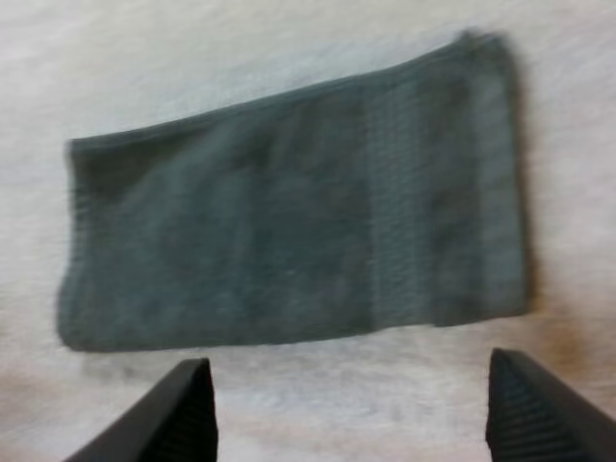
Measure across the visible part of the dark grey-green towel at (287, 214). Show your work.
Actual size ≈ 14.4 cm
Endpoints: (275, 96), (301, 340)
Apparent size = √((301 − 275)² + (340 − 96)²) = 245 px
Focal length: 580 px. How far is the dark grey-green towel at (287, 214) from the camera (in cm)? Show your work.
Distance = focal length × actual size / apparent size = 580 × 14.4 / 245 = 34.1 cm
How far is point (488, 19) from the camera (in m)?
0.293
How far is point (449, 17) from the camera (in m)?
0.304
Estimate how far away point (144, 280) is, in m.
0.373
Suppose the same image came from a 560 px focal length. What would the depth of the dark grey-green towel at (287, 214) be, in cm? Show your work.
Distance = focal length × actual size / apparent size = 560 × 14.4 / 245 = 32.9 cm
